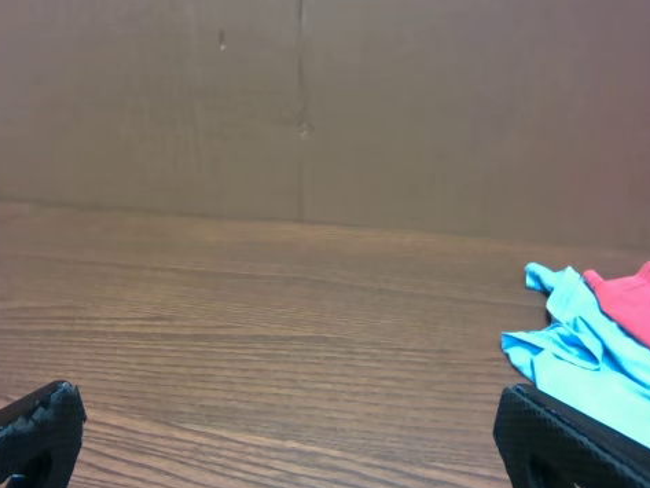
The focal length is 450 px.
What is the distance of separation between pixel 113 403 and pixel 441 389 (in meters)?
0.253

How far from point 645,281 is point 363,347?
325mm

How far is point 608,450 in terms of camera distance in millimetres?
68

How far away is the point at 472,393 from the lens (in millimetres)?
354

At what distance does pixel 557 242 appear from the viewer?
602mm

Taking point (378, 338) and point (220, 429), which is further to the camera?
point (378, 338)

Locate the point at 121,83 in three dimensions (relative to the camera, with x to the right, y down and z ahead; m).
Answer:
(-0.278, -0.219, 0.584)

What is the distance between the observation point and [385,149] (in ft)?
1.903

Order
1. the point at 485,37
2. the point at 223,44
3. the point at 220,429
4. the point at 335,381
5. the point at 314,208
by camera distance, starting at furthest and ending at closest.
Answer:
the point at 314,208, the point at 223,44, the point at 485,37, the point at 335,381, the point at 220,429

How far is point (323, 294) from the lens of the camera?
0.474 m

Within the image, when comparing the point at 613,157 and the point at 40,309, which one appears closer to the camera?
the point at 40,309

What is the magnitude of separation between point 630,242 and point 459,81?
0.980ft

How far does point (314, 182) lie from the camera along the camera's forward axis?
61.0cm

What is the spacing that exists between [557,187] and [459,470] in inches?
15.97

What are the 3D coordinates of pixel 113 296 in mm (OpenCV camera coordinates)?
(-225, 55, 455)

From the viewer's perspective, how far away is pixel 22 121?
2.061 ft

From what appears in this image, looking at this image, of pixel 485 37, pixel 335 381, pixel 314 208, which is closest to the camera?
pixel 335 381

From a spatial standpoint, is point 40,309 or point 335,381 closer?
point 335,381

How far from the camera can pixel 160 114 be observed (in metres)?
0.597

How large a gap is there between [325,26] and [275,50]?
0.216 feet

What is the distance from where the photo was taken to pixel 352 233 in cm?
61.7

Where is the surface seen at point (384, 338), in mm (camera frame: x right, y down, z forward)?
(53, 86, 411)

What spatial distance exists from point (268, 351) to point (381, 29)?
384 millimetres
